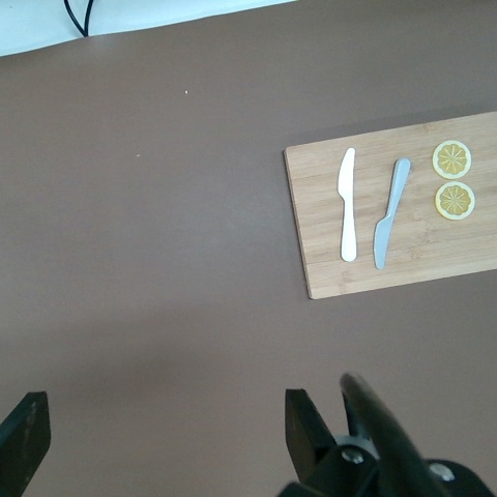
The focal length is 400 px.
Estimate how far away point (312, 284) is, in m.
0.62
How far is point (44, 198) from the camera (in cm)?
64.6
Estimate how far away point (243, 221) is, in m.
0.64
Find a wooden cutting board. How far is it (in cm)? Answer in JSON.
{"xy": [431, 247], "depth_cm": 61.4}
